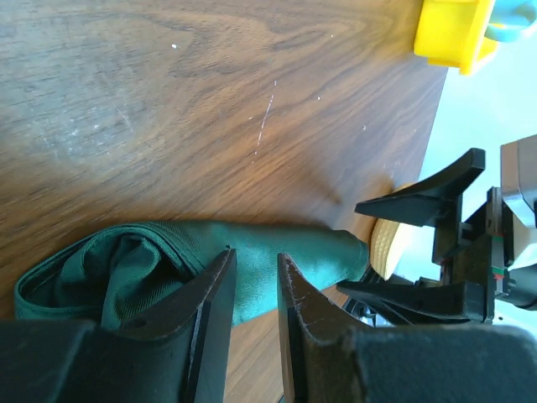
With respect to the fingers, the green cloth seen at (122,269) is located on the left.
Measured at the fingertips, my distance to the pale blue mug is 347mm.
